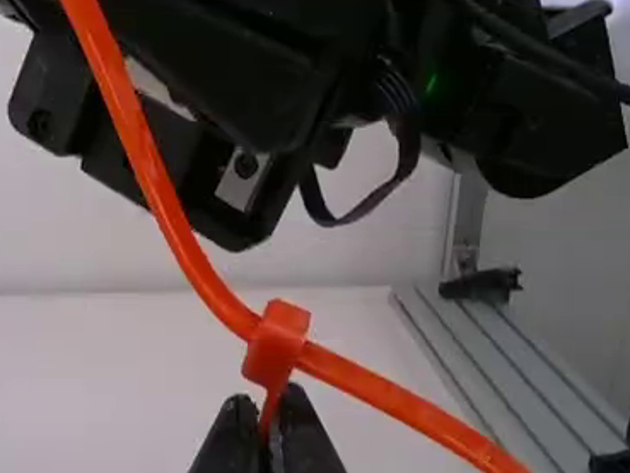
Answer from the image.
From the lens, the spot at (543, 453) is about 60.5 centimeters away.
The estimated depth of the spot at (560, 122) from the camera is 22.9 centimeters.
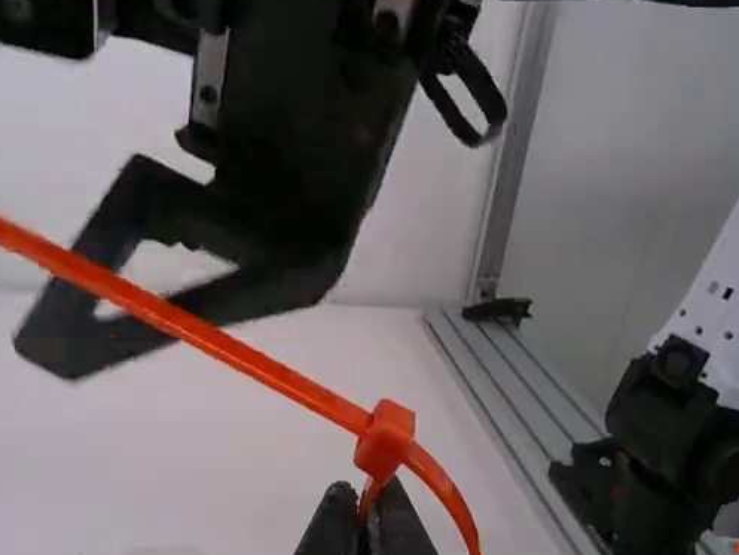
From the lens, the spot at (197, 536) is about 45.8 centimeters away.
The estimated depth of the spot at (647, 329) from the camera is 105.9 centimeters.
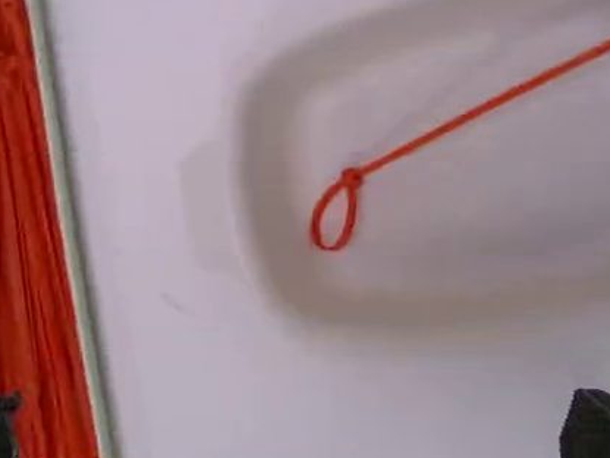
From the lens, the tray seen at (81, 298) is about 32.9 centimeters away.
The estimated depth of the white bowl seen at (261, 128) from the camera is 29.3 centimeters.
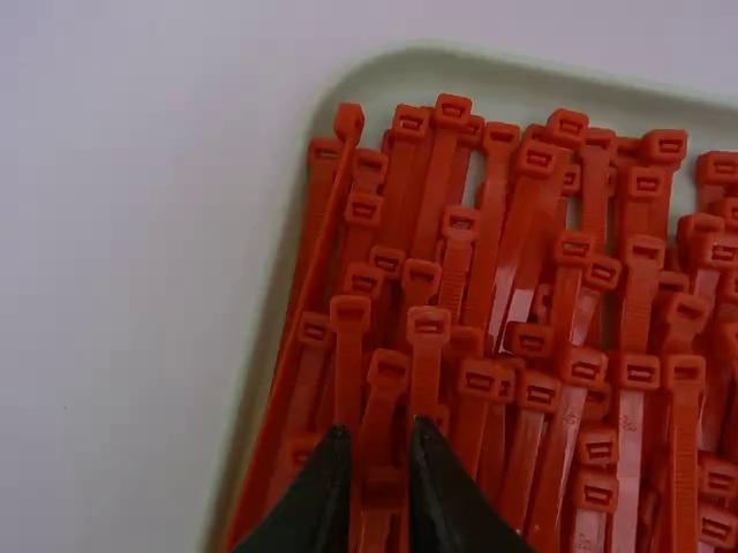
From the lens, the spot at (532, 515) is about 10.2 centimeters away.
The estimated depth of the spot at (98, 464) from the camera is 11.7 centimeters.
